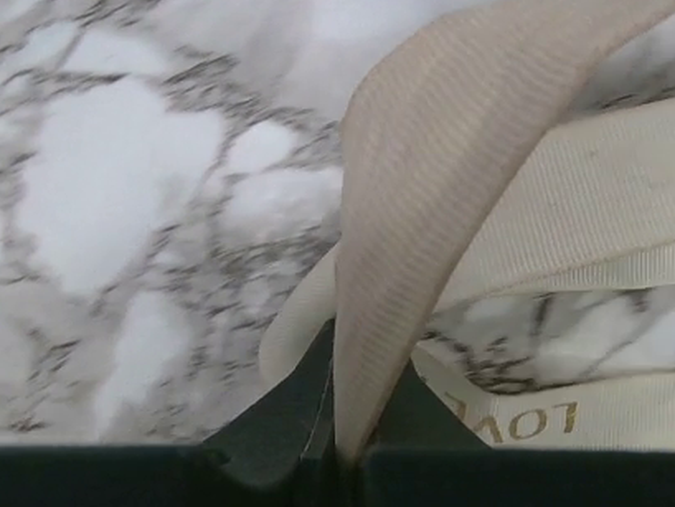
Operator: what's the real distance the point at (528, 435) to the point at (296, 390)
(Unit: inches) No need to be exact. Write numbers in words.
Robot: three inches
Operator: Less than 8 inches between the lens and the point at (296, 390)?
Robot: yep
Operator: Work out whether the point at (304, 415) or the point at (530, 403) is the more distant one.
Robot: the point at (530, 403)
Operator: Tell me the distance from the viewpoint to the point at (314, 240). (Unit: inches) No need to be exact. Write numbers in words.
Robot: six inches
Operator: What's the depth of the point at (616, 400) in this frame? (Unit: inches) No need to be exact. Write numbers in words.
Robot: six inches
Operator: Is the point at (599, 71) in excess of 10 inches from the lens?
Robot: nope
Operator: i need the depth for the point at (528, 435)
(Unit: inches) No need to be exact. Write numbers in words.
Robot: six inches
